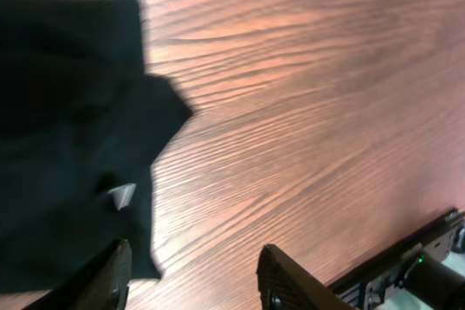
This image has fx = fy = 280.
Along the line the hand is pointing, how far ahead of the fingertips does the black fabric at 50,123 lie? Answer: 0.10m
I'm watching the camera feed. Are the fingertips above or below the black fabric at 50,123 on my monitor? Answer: below
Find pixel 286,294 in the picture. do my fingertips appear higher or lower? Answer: higher
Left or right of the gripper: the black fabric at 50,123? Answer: left
